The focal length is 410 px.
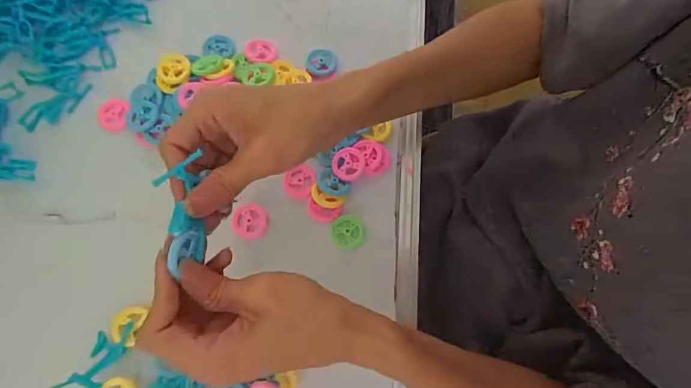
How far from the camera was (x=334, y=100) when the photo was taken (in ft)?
0.822

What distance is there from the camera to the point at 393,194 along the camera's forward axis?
0.360m

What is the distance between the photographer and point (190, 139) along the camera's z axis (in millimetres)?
244

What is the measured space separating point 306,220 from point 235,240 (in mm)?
62

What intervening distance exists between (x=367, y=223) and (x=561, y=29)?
8.53 inches

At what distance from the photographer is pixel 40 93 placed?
0.366 m

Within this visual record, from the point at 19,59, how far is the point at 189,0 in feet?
0.533

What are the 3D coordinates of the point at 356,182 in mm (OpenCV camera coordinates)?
(9, -10, 354)

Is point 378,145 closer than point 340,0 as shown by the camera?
Yes

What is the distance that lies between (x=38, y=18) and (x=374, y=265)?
379mm

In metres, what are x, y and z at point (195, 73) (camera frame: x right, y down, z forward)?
(-0.137, -0.110, 0.370)

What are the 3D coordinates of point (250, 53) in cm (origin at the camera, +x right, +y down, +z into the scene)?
(-9.0, -13.3, 38.5)

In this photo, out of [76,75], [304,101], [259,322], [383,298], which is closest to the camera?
[259,322]

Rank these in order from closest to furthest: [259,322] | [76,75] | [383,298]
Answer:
[259,322] → [383,298] → [76,75]

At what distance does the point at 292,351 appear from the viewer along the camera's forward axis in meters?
0.221

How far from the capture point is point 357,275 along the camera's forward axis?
34.5 cm

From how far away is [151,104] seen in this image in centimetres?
36.5

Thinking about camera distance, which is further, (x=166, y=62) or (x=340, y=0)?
(x=340, y=0)

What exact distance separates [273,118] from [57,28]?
0.934 ft

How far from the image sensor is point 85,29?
38.4 centimetres

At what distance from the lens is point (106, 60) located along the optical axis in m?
0.384

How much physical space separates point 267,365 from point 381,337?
68 millimetres

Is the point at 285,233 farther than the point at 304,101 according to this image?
Yes
